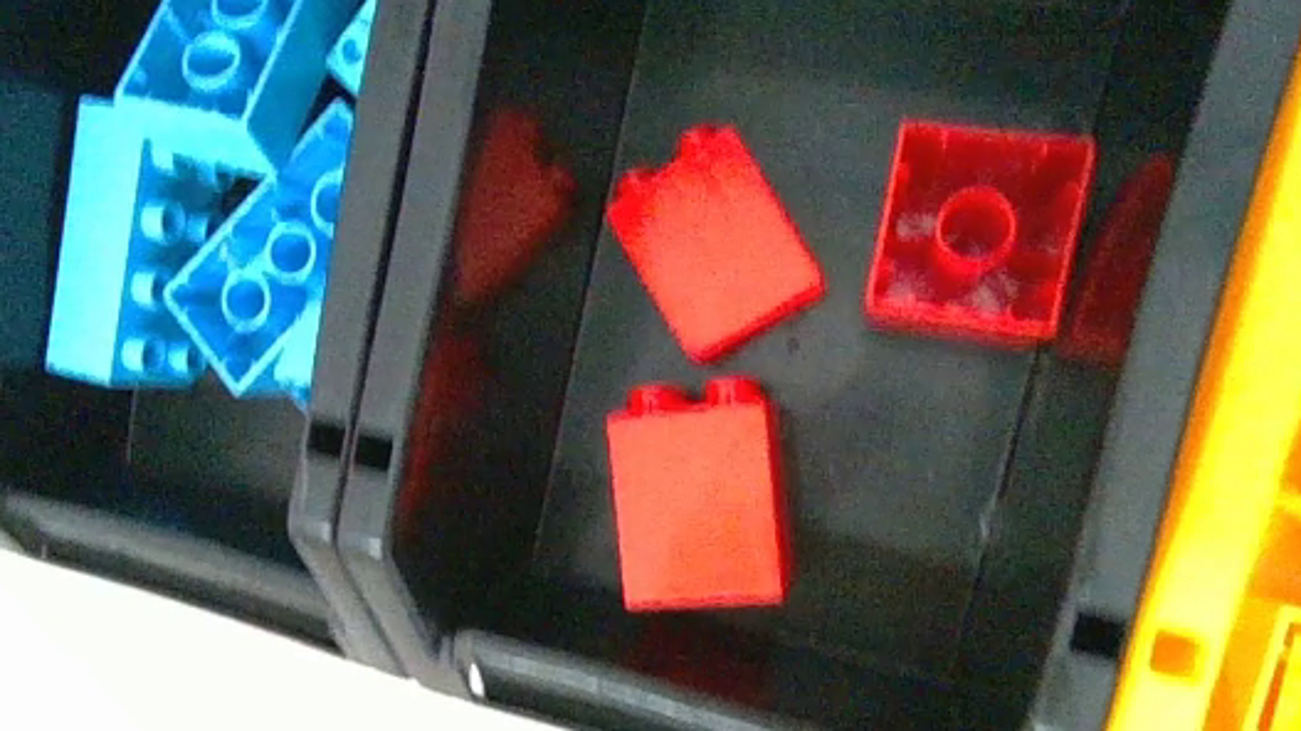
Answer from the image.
Depth reading at the red lego at (704, 230)? A rough figure will do. Don't use digits.
Twenty centimetres

How wide is the red lego at (704, 230), so I know how far to open the claw? A rough figure will do. Don't use digits.
Three centimetres

Checking: how far is the blue lego at (225, 70) from my camera right now? A rough figure will do. Don't use digits.
Twenty-one centimetres

Compute the depth of the blue brick at (144, 208) in camera coordinates. A rough figure will do. Don't use digits.
Twenty-two centimetres

